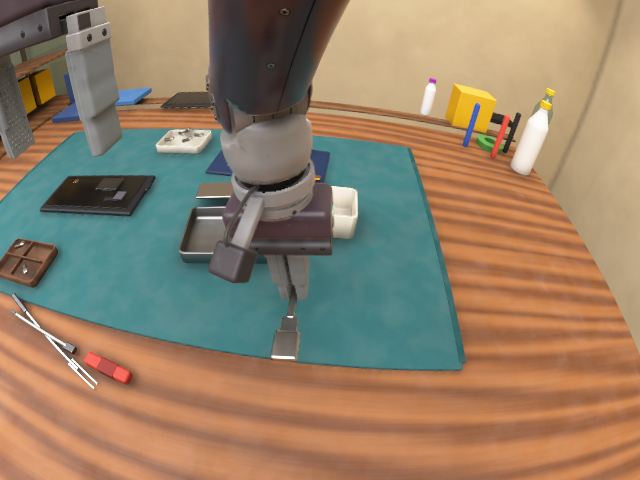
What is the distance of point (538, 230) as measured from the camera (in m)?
0.615

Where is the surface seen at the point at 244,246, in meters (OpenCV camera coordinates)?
(-0.052, 0.005, 0.223)

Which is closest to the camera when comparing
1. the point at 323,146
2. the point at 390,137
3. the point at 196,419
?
the point at 196,419

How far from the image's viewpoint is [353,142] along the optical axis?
79.5 centimetres

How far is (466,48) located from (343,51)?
68.0 centimetres

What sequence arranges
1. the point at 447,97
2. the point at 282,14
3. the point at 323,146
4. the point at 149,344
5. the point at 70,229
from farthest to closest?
the point at 447,97 → the point at 323,146 → the point at 70,229 → the point at 149,344 → the point at 282,14

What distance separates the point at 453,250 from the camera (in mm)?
547

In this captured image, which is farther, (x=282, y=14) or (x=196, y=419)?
(x=196, y=419)

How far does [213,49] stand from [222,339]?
339mm

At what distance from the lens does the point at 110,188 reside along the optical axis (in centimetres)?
57.0

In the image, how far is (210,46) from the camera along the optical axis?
0.144 metres

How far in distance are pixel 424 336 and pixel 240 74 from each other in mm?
385

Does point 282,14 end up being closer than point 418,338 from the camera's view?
Yes

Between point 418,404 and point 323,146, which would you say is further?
point 323,146

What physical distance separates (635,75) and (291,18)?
7.074 ft

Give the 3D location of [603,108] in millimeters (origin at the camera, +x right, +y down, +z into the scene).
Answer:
(1737, -806, 1355)

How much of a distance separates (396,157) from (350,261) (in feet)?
1.221

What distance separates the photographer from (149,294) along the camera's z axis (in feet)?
1.389

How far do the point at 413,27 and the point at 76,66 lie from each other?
1.747 m

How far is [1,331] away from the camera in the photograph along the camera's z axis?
332 mm

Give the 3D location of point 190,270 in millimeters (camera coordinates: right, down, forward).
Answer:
(-194, 46, 463)

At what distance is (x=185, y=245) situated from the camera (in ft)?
1.591

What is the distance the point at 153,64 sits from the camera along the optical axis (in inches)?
63.24
